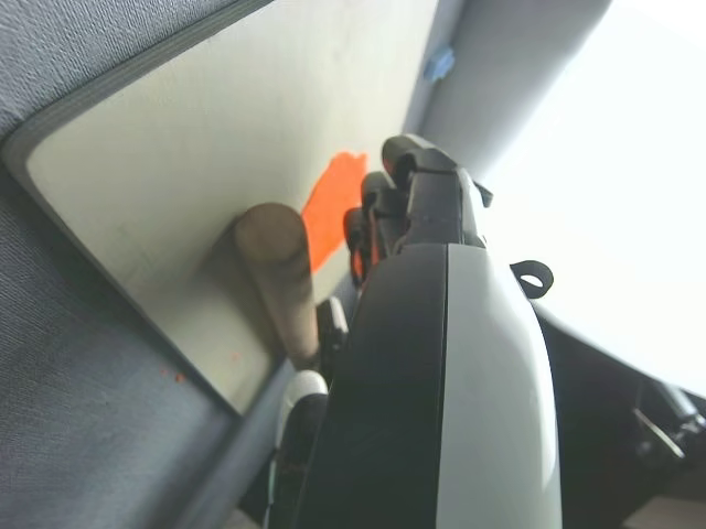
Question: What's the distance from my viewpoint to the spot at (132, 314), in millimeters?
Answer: Somewhere near 123mm.

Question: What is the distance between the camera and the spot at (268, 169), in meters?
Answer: The camera is 0.140m from the spot at (268, 169).

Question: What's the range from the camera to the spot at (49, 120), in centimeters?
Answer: It's 6.8cm away.

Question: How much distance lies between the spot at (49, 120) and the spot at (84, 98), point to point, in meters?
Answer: It comes to 0.008m.

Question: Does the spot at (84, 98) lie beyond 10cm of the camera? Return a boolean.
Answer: False

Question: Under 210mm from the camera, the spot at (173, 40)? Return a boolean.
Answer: True

